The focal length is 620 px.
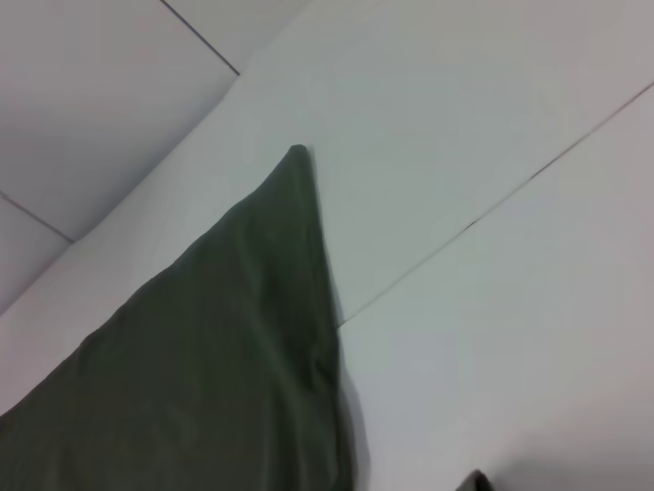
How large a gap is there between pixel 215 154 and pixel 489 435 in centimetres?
59.5

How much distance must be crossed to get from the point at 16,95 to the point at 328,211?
60.1cm

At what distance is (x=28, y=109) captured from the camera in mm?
877

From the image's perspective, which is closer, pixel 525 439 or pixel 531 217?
pixel 525 439

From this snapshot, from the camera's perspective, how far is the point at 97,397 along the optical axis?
58.9cm

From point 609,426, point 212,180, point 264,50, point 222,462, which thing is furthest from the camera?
point 264,50

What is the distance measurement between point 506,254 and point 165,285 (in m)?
0.410

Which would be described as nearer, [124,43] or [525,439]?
[525,439]

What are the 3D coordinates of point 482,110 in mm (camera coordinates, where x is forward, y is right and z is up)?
(417, 101, 93)

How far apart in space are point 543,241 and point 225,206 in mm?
409

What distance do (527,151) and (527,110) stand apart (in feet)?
0.123

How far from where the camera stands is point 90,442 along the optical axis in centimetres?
54.0

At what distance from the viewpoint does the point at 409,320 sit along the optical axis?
1.148ft

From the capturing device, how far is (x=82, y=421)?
0.579 meters

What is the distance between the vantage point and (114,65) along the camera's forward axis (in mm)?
863

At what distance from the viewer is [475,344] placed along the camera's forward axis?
30.6 centimetres

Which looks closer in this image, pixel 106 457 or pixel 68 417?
pixel 106 457

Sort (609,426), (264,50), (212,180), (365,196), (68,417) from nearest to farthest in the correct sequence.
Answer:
(609,426)
(365,196)
(68,417)
(212,180)
(264,50)

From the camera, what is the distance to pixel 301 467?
33.6cm

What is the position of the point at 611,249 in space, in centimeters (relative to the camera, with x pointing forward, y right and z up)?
(28.2, 12.6, 0.0)

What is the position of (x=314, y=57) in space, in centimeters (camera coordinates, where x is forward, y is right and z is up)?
(73.5, -2.1, 22.6)

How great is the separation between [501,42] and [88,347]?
0.524 meters

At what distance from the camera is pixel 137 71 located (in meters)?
0.872
